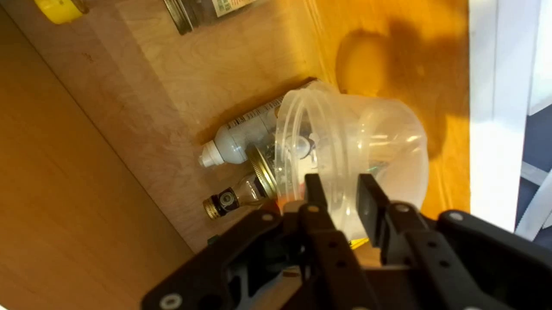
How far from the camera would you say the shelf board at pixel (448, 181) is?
26.5 cm
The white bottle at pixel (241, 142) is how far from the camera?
39.5 cm
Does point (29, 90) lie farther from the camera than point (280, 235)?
Yep
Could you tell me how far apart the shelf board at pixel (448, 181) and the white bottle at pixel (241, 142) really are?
23.2 cm
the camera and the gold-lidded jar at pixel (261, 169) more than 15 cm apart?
Yep
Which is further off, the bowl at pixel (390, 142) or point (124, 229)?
Point (124, 229)
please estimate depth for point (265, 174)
35.0 cm
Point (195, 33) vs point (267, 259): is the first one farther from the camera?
Yep
